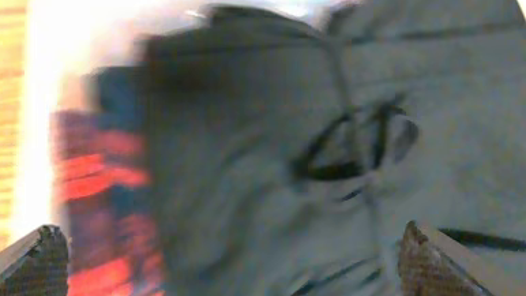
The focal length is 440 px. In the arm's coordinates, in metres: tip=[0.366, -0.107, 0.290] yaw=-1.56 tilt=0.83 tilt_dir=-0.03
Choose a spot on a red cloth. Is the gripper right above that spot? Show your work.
Red cloth: at (91, 183)
Where the gripper would land: (207, 257)
Offset right in the picture ≈ -0.074 m
Offset up in the picture ≈ 0.044 m
Picture right, in the arm's axes = (cos(yaw), sin(yaw)) = (cos(-1.56), sin(-1.56)) = (0.011, -1.000)
Picture up, in the arm's axes = (-sin(yaw), cos(yaw)) = (1.000, 0.011)
Move = offset right × picture right + offset up × picture up = -0.074 × (0.011, -1.000) + 0.044 × (1.000, 0.011) = (0.043, 0.074) m
Target = tip + move = (0.366, -0.107) + (0.043, 0.074) = (0.409, -0.033) m
Distance to move = √(0.043² + 0.074²) = 0.086 m
Lined up (within 0.02 m)? 0.086 ≥ 0.02, so no
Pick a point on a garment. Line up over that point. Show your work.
Garment: at (399, 157)
Where the gripper would land: (207, 257)
Offset right in the picture ≈ 0.110 m
Offset up in the picture ≈ 0.054 m
Picture right, in the arm's axes = (cos(yaw), sin(yaw)) = (cos(-1.56), sin(-1.56)) = (0.011, -1.000)
Picture up, in the arm's axes = (-sin(yaw), cos(yaw)) = (1.000, 0.011)
Move = offset right × picture right + offset up × picture up = 0.110 × (0.011, -1.000) + 0.054 × (1.000, 0.011) = (0.055, -0.109) m
Target = tip + move = (0.366, -0.107) + (0.055, -0.109) = (0.421, -0.216) m
Distance to move = √(0.055² + (-0.109)²) = 0.122 m
Lined up before moving (within 0.02 m)? 0.122 ≥ 0.02, so no
